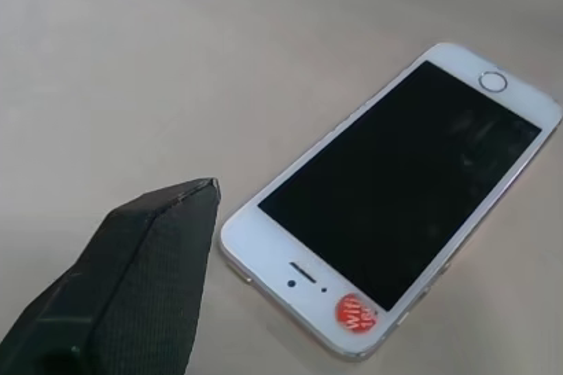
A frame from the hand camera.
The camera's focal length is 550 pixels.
the white smartphone @ (x=349, y=236) width, estimated	0.053 m
true distance the white smartphone @ (x=349, y=236) to the round red sticker @ (x=356, y=316)	0.023 m
